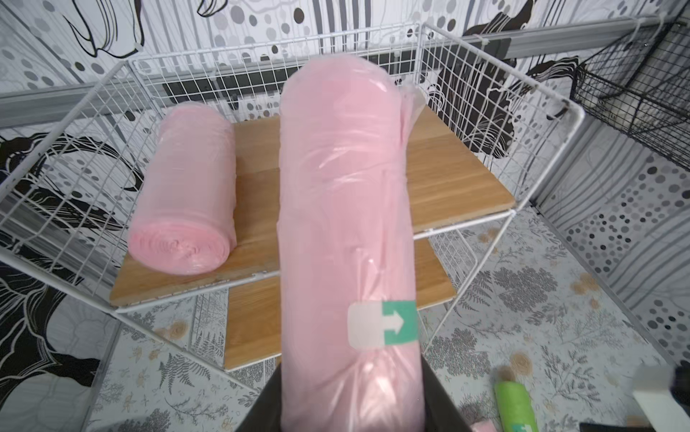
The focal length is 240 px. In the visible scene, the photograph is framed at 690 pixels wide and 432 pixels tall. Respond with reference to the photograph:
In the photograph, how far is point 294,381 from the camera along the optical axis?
0.196 feet

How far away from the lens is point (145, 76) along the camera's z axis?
0.345 meters

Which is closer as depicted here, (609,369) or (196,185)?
(196,185)

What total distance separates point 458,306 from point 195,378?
0.572 metres

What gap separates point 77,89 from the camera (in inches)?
12.80

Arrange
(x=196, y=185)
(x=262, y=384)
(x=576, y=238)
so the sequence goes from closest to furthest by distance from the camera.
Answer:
(x=262, y=384), (x=196, y=185), (x=576, y=238)

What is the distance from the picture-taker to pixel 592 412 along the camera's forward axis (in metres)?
0.432

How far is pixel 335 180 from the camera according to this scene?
0.077m

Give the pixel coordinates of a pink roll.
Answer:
(346, 224)

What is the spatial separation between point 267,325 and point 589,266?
2.489ft

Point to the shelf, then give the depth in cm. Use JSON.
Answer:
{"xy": [467, 180], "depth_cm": 20.6}

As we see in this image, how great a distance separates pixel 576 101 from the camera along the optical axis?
0.510m

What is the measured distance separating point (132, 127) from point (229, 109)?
0.154 m

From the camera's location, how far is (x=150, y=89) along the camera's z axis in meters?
0.347

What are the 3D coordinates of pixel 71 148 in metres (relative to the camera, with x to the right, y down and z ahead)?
(-0.450, -0.104, 0.392)

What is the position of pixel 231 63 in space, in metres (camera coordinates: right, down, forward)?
(-0.174, -0.213, 0.359)

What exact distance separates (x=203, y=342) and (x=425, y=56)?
2.238 ft

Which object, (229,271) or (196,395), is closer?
(229,271)

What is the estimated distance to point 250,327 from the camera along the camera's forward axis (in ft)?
0.988
